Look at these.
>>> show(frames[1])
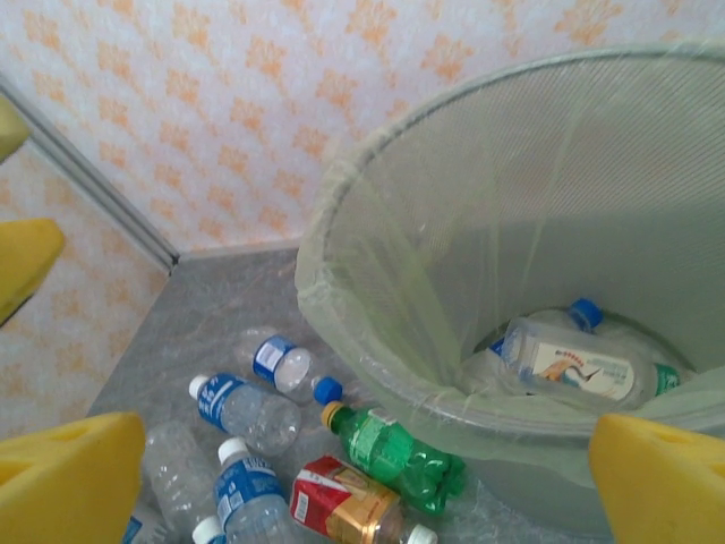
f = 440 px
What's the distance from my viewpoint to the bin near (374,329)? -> The bin near (374,329) sits 8.7 inches from the camera.
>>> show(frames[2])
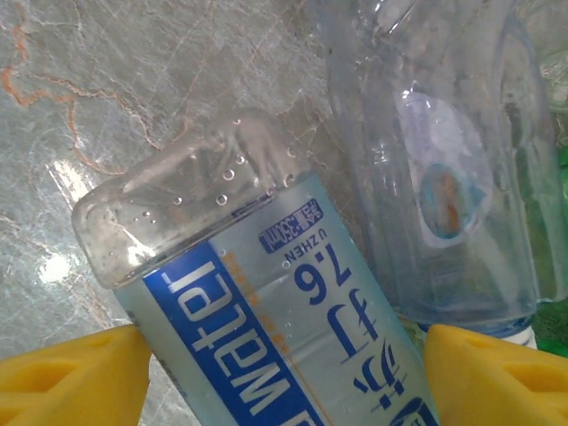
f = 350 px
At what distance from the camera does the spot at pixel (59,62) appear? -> The range from the camera to the spot at pixel (59,62) is 4.7 inches.
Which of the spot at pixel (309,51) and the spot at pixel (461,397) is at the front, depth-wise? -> Comparing how far the spot at pixel (309,51) and the spot at pixel (461,397) are from the camera, the nearer is the spot at pixel (461,397).
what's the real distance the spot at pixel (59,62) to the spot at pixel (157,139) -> The segment joining the spot at pixel (59,62) and the spot at pixel (157,139) has a length of 1.6 inches.
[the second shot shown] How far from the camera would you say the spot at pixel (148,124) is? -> From the lens, the spot at pixel (148,124) is about 4.9 inches away.
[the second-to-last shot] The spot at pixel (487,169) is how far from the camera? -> Measured from the camera, the spot at pixel (487,169) is 13.9 inches away.
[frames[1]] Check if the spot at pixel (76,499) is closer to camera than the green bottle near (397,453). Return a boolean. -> True
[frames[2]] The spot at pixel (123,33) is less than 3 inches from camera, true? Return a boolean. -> False
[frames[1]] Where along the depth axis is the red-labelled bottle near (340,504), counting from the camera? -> Seen from the camera, the red-labelled bottle near (340,504) lies at a depth of 15.1 inches.
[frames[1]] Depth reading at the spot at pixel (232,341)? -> The spot at pixel (232,341) lies at roughly 25.9 inches from the camera.
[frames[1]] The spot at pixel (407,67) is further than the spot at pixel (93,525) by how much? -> The spot at pixel (407,67) is more remote from the camera than the spot at pixel (93,525) by 17.2 inches.
